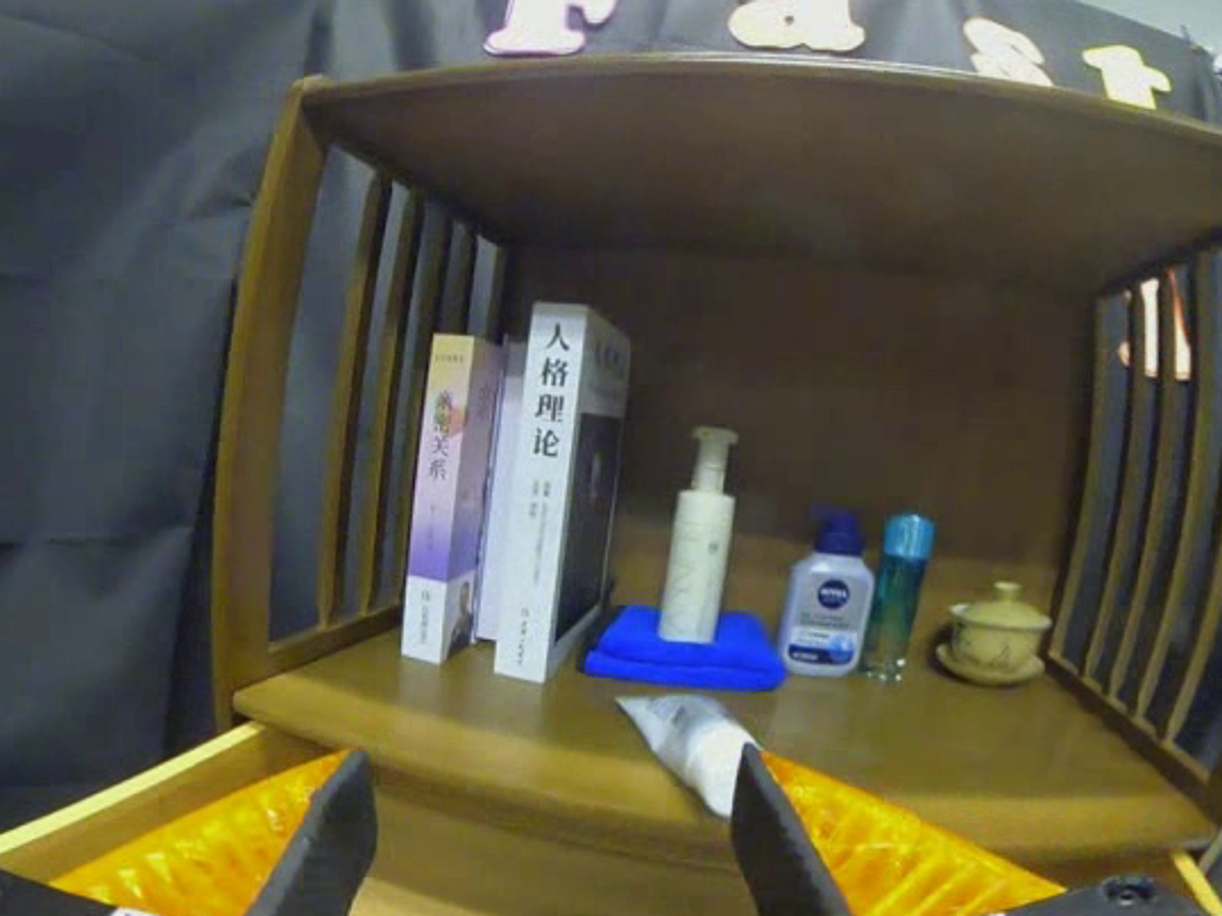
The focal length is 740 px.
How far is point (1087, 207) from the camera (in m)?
0.348
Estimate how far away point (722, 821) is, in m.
0.293
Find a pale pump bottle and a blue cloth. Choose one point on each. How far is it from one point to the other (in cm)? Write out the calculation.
Pale pump bottle: pixel (703, 518), depth ≈ 52.7 cm
Blue cloth: pixel (733, 665), depth ≈ 47.1 cm
Offset in the image plane ≈ 11.0 cm
Depth offset = 52.7 - 47.1 = 5.6 cm
Straight-line distance = √(offset in the image plane² + depth offset²) = √(11.0² + 5.6²) = 12.3 cm
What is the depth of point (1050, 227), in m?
0.397
